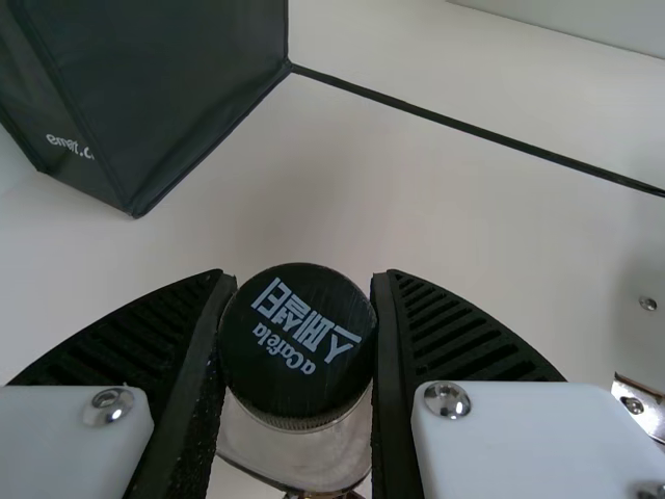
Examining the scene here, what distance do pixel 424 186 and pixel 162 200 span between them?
0.258 meters

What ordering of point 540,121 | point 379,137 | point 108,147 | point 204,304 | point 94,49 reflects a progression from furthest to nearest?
1. point 540,121
2. point 379,137
3. point 108,147
4. point 94,49
5. point 204,304

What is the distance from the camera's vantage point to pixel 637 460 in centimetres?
5.8

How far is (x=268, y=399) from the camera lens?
0.300 ft

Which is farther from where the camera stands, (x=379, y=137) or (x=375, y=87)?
(x=375, y=87)

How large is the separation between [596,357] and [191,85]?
1.359 ft

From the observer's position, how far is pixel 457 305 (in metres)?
0.103

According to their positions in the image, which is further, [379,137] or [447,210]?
[379,137]

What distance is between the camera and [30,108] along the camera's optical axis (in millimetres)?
320

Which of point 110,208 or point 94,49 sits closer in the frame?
point 94,49

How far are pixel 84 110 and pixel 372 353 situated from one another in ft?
0.977

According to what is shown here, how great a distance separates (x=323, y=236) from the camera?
1.222 feet

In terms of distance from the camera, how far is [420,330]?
9.5cm

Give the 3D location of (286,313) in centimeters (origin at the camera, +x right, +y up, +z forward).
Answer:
(-1.1, -1.7, 10.0)

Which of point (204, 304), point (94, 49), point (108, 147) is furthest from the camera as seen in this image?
point (108, 147)

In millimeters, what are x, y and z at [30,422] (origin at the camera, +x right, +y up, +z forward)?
(-48, -29, 64)

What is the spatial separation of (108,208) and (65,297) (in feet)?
0.308

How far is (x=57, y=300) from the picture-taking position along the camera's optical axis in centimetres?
32.5

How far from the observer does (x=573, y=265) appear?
0.367 m

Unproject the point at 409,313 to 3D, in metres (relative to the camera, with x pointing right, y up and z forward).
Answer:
(0.020, -0.018, 0.102)

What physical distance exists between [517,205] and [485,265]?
0.282 ft

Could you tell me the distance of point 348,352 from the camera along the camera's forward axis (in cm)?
9.6

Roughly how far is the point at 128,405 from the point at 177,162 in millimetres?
360
